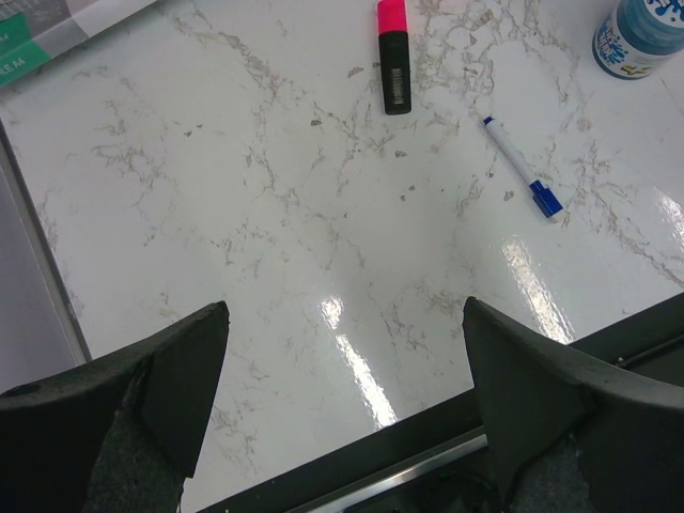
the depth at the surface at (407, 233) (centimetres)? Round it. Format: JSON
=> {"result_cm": 38}
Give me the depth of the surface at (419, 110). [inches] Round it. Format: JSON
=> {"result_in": 15}
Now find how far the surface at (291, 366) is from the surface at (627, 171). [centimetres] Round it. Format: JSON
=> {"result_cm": 35}
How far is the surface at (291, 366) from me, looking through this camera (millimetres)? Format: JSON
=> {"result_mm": 382}
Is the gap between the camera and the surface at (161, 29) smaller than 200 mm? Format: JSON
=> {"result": false}
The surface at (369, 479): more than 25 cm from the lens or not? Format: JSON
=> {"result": true}
